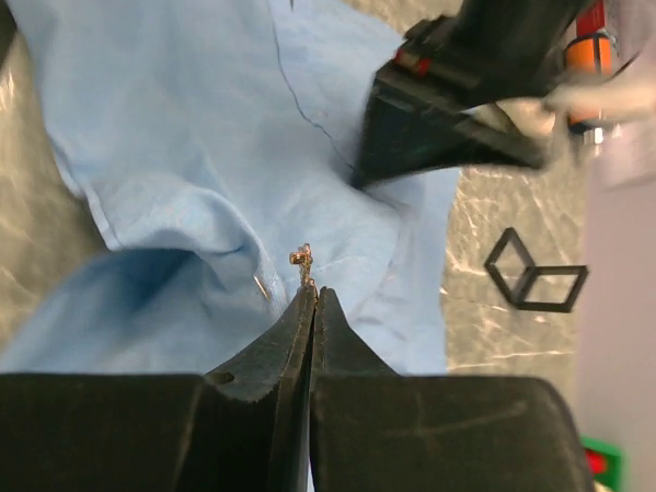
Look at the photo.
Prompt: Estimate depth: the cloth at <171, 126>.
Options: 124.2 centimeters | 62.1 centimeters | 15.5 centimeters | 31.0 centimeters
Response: 31.0 centimeters

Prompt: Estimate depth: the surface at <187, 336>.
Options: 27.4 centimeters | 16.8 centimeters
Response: 27.4 centimeters

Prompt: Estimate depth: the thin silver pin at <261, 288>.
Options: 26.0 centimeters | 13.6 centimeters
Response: 26.0 centimeters

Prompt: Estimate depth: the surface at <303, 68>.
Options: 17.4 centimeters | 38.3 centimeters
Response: 38.3 centimeters

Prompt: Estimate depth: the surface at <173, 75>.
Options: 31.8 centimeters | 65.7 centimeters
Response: 31.8 centimeters

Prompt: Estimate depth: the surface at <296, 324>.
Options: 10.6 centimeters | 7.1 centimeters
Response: 10.6 centimeters

